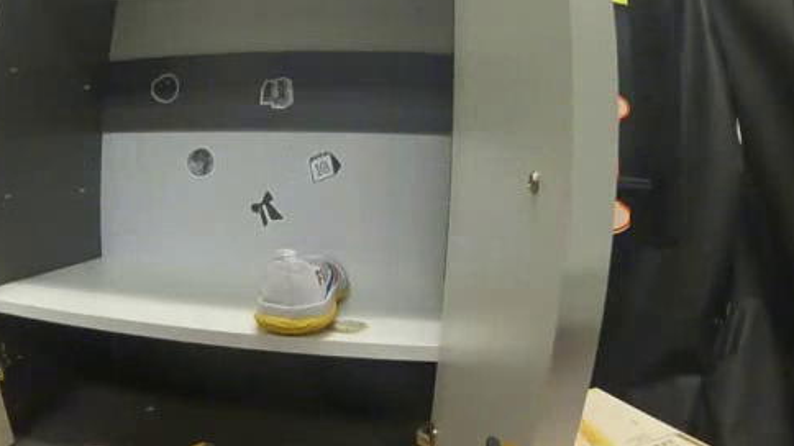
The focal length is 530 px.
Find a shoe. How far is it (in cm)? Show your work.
Location: (305, 277)
Edge pixels: (262, 287), (340, 302)
Apparent span = √((340 − 262)² + (302 − 287)²) = 79 px
True span ≈ 6.7 cm
Distance = focal length × true span / apparent span = 530 × 6.7 / 79 = 44.9 cm
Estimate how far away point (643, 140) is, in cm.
90.1
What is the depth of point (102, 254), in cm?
71.7
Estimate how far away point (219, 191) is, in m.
0.692
